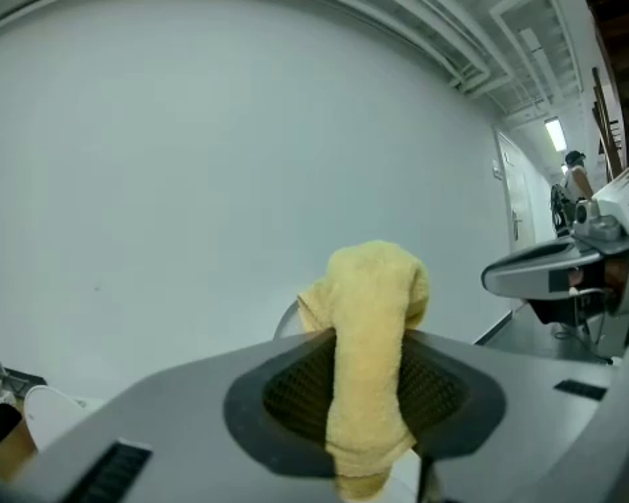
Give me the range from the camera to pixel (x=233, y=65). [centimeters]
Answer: About 59.3 centimeters from the camera.
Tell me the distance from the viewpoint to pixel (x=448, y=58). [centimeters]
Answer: Roughly 90.6 centimeters.
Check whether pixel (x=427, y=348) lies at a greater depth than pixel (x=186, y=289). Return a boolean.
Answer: False
